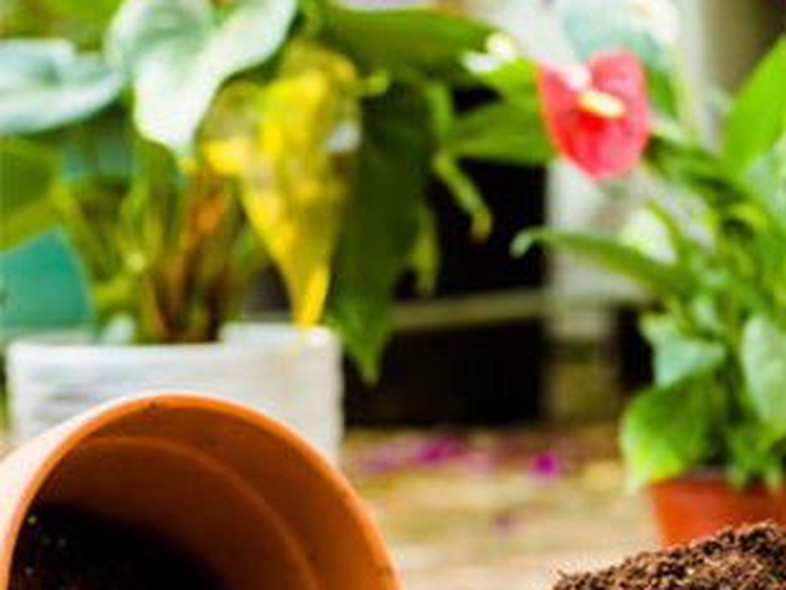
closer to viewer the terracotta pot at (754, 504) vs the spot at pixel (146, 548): spot at pixel (146, 548)
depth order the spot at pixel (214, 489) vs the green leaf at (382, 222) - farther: green leaf at (382, 222)
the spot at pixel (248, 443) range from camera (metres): 1.42
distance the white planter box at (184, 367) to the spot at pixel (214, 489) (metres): 0.27
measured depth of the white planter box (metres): 1.70
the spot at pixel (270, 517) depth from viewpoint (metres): 1.45
